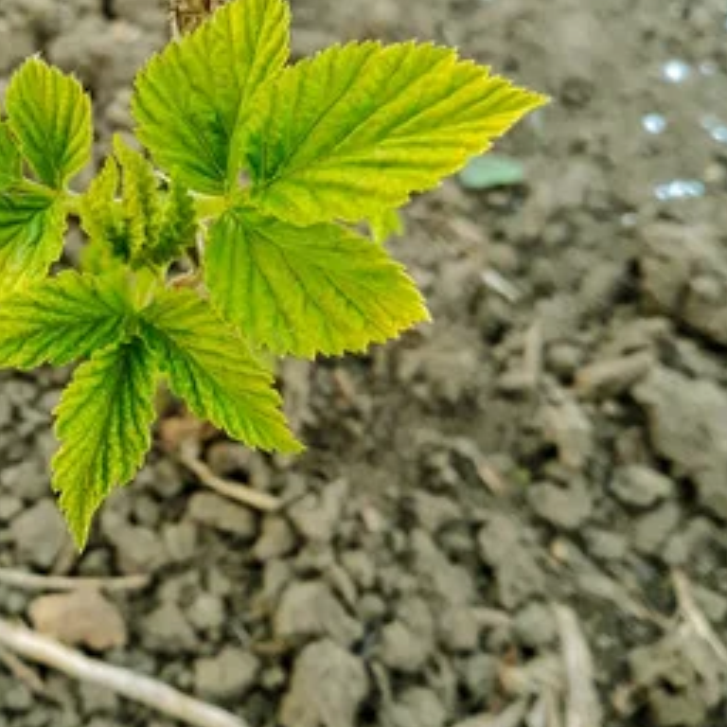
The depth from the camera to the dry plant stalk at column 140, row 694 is 13.1 in.
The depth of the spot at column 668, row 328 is 14.9 in.
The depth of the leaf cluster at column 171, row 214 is 10.6 in.
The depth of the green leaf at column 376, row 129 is 9.9 in.
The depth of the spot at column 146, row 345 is 10.4 in.
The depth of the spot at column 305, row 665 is 13.1 in.
